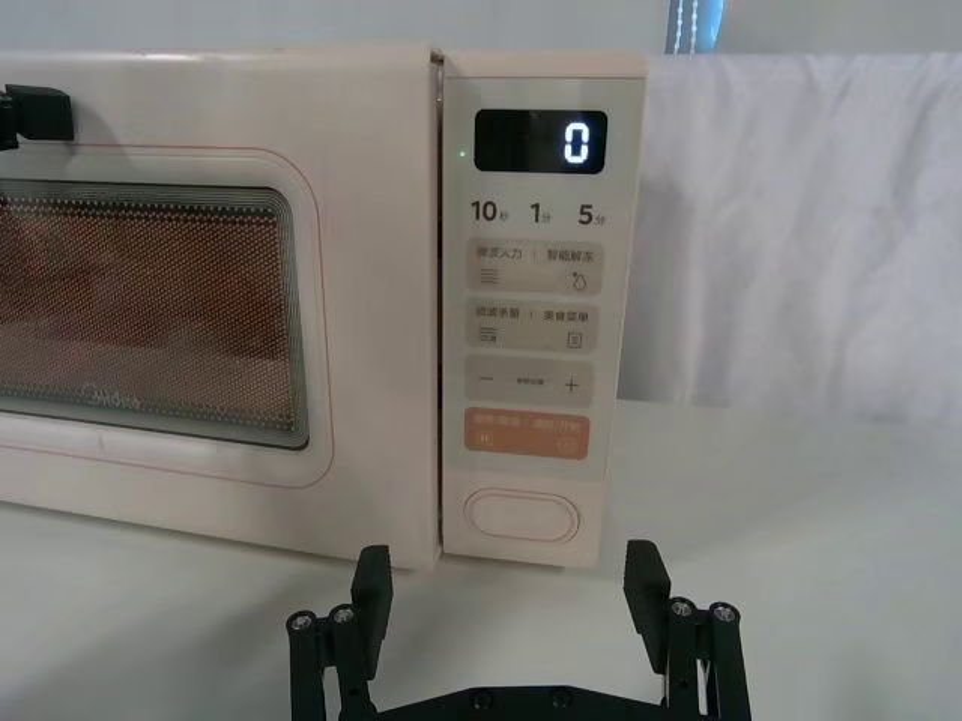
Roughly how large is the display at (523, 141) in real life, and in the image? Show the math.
Real size ≈ 5.1 cm
Opposite edges: (475, 141), (605, 141)
Apparent size = 605 − 475 = 130 px
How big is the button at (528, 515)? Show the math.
Real size ≈ 5.7 cm
Opposite edges: (464, 509), (578, 521)
Apparent size = √((578 − 464)² + (521 − 509)²) = 115 px
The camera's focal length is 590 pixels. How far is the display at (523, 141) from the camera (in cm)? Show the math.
Depth = focal length × real size / apparent size = 590 × 5.1 / 130 = 23.1 cm
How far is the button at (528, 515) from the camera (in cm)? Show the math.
Depth = focal length × real size / apparent size = 590 × 5.7 / 115 = 29.2 cm
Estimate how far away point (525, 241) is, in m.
0.249
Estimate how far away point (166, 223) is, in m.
0.274
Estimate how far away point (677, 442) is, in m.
0.466
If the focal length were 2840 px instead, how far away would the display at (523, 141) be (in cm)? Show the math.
Depth = focal length × real size / apparent size = 2840 × 5.1 / 130 = 111.4 cm
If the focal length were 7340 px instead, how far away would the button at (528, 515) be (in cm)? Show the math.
Depth = focal length × real size / apparent size = 7340 × 5.7 / 115 = 363.8 cm
